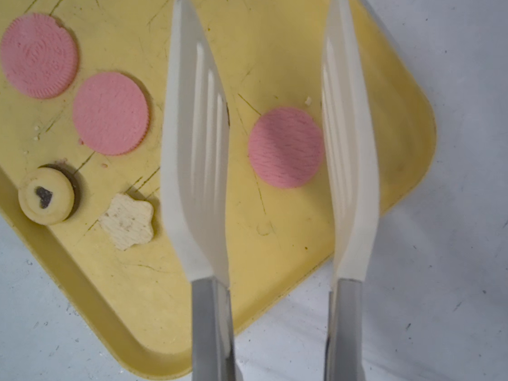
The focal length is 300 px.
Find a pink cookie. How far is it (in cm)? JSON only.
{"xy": [38, 47], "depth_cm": 17.0}
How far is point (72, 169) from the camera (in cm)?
17.9
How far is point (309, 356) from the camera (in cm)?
18.8
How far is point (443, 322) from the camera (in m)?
0.184
